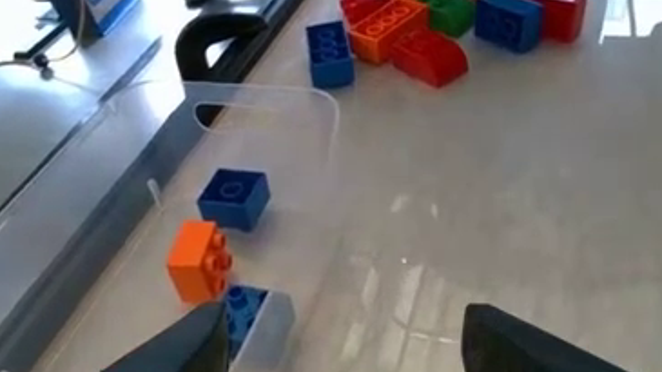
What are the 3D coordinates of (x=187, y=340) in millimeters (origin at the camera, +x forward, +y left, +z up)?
(85, 22, -23)

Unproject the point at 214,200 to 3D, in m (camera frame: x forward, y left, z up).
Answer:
(0.345, 0.069, -0.009)

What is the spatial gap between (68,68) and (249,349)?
8.336 feet

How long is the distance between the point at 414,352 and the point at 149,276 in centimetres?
16.1

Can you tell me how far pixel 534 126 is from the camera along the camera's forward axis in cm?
39.8

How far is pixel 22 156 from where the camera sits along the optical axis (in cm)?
203.3

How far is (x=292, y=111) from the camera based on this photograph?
0.448 m

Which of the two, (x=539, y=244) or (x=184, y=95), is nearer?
(x=539, y=244)

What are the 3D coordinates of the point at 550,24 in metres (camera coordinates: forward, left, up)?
(0.463, -0.162, 0.119)

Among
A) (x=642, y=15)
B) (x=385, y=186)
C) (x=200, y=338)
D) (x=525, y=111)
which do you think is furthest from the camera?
(x=642, y=15)

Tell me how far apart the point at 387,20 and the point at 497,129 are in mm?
142

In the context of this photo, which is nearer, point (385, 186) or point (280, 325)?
point (280, 325)

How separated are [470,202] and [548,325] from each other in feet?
0.300

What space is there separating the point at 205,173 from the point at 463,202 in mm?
174

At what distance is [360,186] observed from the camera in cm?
37.7

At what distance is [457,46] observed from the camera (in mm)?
445

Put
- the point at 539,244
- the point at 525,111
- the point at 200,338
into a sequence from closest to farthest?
1. the point at 200,338
2. the point at 539,244
3. the point at 525,111

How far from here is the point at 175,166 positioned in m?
0.409

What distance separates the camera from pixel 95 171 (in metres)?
0.337

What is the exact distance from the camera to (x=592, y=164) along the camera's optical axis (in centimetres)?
36.4

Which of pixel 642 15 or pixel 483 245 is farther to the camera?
pixel 642 15

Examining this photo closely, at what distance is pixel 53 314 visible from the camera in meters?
0.315
